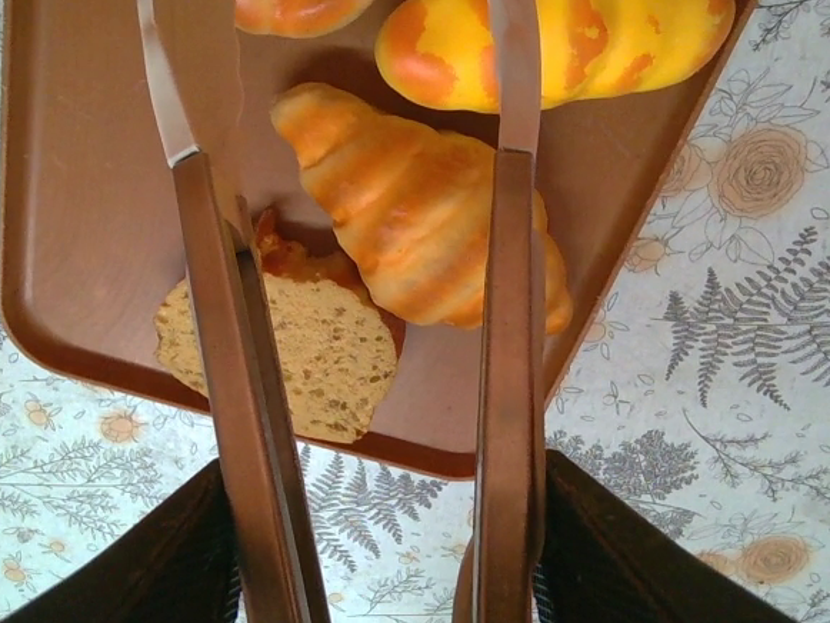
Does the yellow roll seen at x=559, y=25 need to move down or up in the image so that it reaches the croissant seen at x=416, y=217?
down
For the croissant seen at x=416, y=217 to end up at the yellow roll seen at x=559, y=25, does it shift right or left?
right
